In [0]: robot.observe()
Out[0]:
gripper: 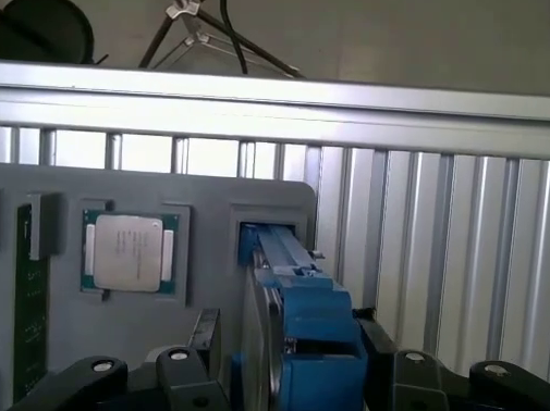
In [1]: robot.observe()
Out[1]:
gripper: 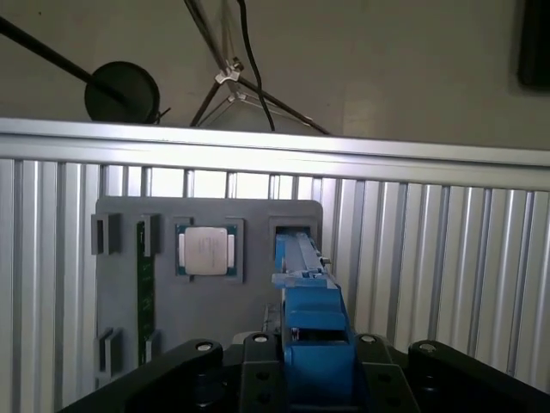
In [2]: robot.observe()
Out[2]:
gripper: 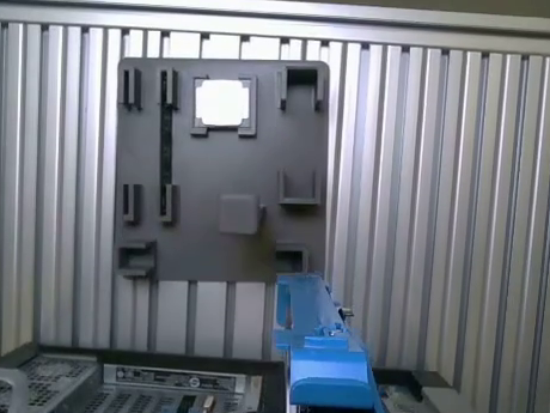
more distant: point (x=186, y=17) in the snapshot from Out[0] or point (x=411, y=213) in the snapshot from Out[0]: Point (x=186, y=17) in the snapshot from Out[0]
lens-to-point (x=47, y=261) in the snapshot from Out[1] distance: 31.2 cm
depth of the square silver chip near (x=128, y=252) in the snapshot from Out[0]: 23.1 cm
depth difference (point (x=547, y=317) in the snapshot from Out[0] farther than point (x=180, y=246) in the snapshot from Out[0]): 4.1 cm
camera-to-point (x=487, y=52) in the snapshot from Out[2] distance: 48.5 cm
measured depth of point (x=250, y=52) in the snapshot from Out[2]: 48.0 cm
